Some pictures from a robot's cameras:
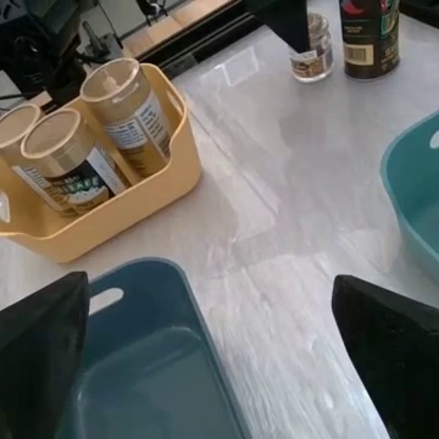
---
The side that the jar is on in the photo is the left.
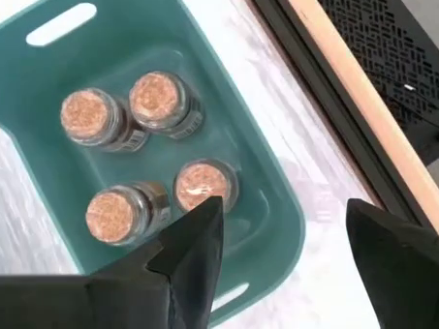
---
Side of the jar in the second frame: left.
